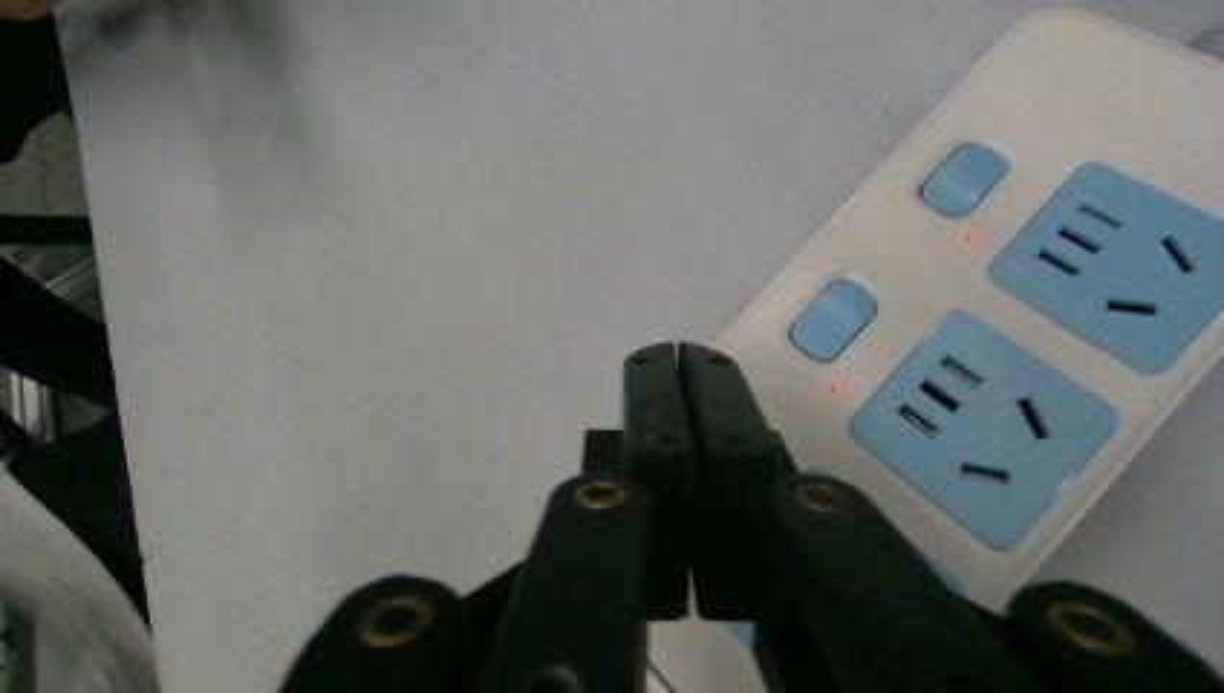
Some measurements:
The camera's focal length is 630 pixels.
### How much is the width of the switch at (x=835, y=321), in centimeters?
1.2 centimeters

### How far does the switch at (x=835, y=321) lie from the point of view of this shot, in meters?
0.129 meters

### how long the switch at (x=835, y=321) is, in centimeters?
1.8 centimeters

